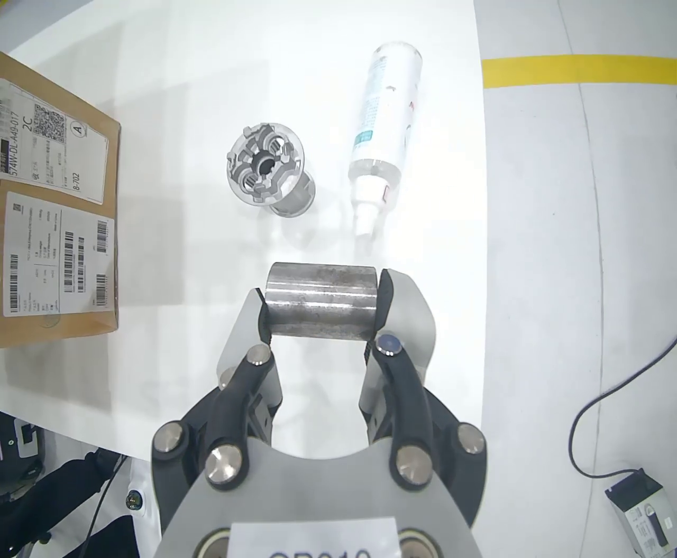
[request] Say the depth of the bottle at (386, 117). (Unit: m) A rough figure will do. Just the number.
[reply] 0.17
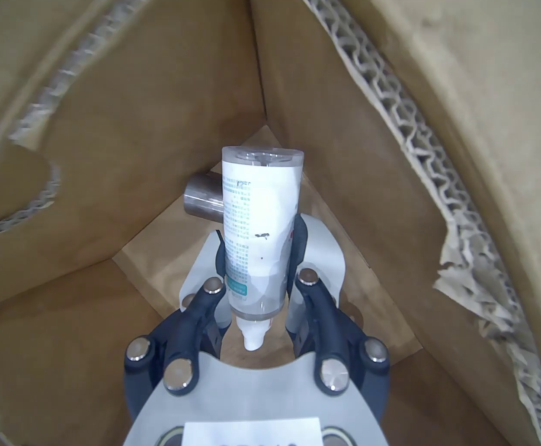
[request] Say the depth of point (384, 341). (Unit: m) A rough figure will do. Just the number.
[reply] 0.22
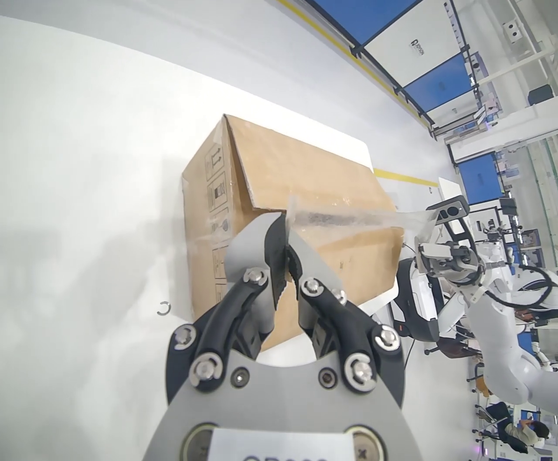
[request] Say the depth of point (457, 347). (Unit: m) A rough figure will do. Just the number.
[reply] 2.06
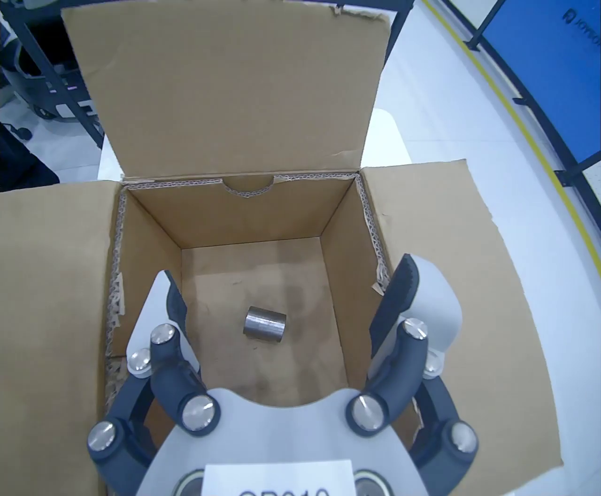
[request] Say the depth of the short metal cylinder at (265, 326). (Unit: m) A rough figure will do. Just the number.
[reply] 0.29
